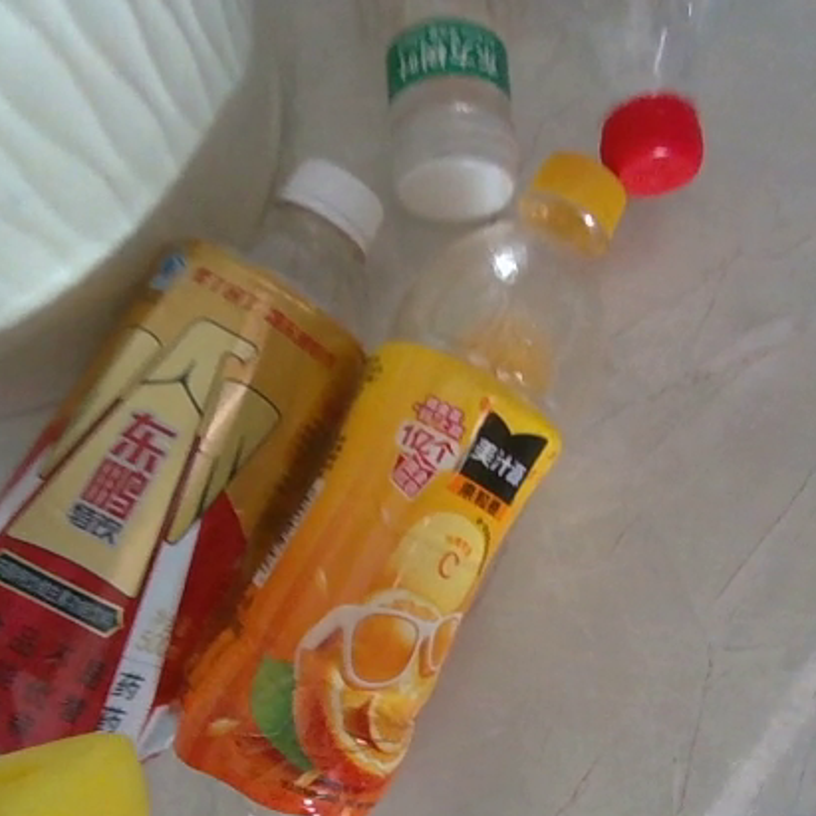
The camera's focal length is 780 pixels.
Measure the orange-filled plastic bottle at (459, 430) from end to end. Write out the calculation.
Actual size ~ 20.0 cm
Edges: (251, 799), (607, 170)
Size in the image = sqrt((607 - 251)**2 + (799 - 170)**2) = 723 px
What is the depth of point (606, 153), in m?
0.246
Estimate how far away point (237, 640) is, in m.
0.202
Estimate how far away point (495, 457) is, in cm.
20.9
